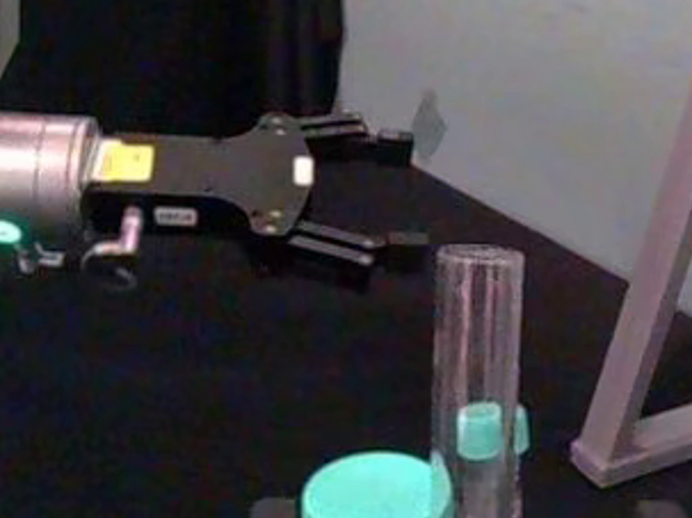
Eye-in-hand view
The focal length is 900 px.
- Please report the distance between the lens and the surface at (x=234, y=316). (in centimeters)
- approximately 58.7 centimetres
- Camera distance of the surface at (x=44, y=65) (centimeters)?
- approximately 94.8 centimetres
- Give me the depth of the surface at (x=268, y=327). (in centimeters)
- approximately 56.8 centimetres
